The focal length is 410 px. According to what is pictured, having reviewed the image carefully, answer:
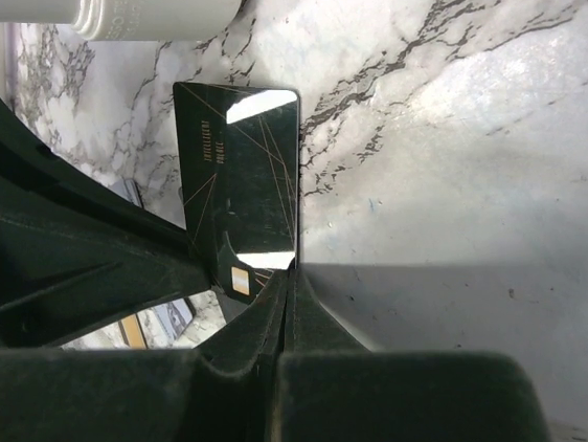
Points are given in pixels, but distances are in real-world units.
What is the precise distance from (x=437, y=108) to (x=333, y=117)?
0.03 metres

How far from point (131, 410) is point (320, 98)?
10.4 cm

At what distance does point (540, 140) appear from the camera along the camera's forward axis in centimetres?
8.1

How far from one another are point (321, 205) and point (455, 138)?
0.166 feet

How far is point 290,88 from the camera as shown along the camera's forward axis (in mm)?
128

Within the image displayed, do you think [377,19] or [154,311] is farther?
[154,311]

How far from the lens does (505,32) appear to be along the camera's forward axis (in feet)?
0.26

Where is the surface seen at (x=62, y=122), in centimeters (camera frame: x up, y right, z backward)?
(7.4, -17.3, -31.0)

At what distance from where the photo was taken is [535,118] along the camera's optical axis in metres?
0.08

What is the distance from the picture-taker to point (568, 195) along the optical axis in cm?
8.0

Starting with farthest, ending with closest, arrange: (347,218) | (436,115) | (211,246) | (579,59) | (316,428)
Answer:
1. (211,246)
2. (347,218)
3. (436,115)
4. (579,59)
5. (316,428)

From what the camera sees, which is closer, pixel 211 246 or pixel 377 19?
pixel 377 19

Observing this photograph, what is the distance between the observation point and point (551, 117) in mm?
78

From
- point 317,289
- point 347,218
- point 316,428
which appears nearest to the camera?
point 316,428

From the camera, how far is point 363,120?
0.11m

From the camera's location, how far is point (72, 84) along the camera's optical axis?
0.889 feet

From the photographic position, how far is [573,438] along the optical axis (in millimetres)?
92

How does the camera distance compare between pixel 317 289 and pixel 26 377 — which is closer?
pixel 26 377

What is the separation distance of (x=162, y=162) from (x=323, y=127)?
11.3cm

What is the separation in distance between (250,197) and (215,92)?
3.8 centimetres

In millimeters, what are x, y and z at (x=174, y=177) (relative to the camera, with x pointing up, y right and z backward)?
(21, -58, -203)

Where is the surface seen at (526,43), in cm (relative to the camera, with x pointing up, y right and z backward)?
(3.4, 4.5, -7.8)

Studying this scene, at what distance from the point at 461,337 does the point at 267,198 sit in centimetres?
7.7
